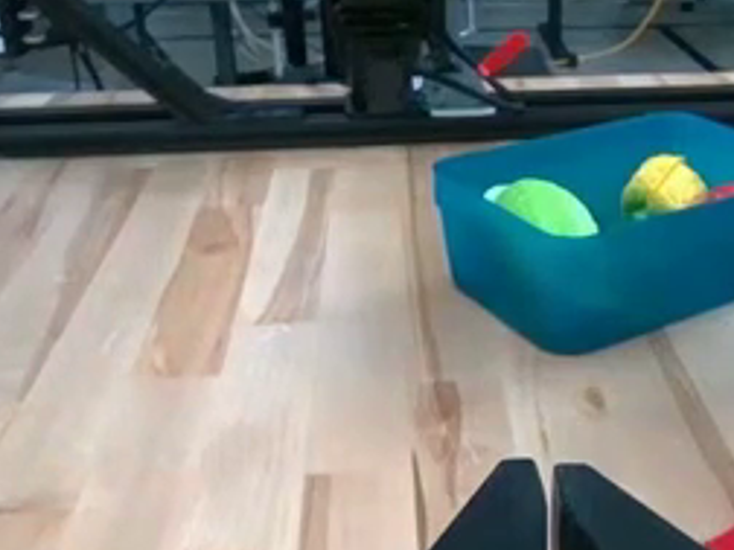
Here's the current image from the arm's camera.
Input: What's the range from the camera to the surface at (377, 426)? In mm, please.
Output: 407 mm.
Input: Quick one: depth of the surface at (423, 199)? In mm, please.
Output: 643 mm.
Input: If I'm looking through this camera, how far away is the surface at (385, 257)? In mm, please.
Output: 561 mm.
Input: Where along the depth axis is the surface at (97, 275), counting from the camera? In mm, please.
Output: 560 mm.
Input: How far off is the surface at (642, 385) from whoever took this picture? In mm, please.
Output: 421 mm.
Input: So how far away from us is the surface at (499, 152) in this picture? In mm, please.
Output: 525 mm.
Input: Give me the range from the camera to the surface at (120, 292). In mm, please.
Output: 539 mm.
